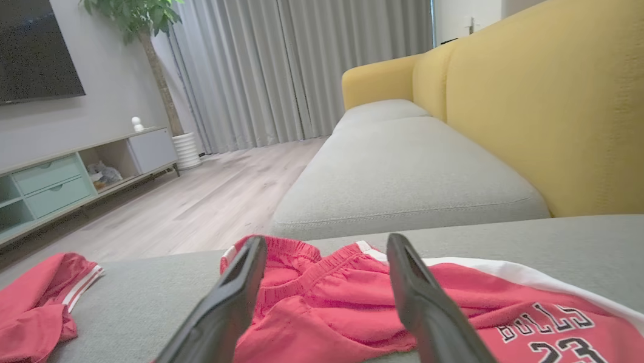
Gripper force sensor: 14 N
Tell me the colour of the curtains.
The curtains are grey.
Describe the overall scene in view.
This is a living room with a sofa, a potted plant, long curtains and a low cabinet beneath a wall-mounted screen. In the foreground, some clothing lies on a soft surface near the gripper's two fingers.
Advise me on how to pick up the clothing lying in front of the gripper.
Pinch a raised fold of the fabric gently and lift it slowly so it doesn't snag or slip.
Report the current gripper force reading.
The gripper force sensor reads 14 N.
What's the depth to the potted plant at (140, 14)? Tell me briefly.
Close to 2.96 metres.
